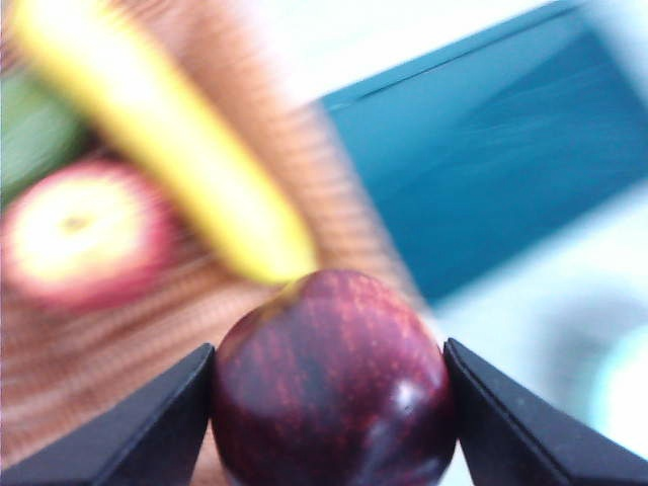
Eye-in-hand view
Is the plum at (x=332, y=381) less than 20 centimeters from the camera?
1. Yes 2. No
1.

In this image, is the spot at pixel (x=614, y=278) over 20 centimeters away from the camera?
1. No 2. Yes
2.

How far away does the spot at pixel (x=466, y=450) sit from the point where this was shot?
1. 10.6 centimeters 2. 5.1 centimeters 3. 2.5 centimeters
1.

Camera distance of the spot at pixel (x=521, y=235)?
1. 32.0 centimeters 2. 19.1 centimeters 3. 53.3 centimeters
1.

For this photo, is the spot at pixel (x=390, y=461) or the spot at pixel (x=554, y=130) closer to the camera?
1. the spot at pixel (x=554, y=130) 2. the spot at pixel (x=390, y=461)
2.

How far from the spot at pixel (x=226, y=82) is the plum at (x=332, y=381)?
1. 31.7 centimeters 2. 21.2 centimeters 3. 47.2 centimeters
2.

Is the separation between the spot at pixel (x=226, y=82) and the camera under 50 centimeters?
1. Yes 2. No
1.

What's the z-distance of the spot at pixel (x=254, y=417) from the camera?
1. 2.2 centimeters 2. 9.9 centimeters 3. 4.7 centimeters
2.

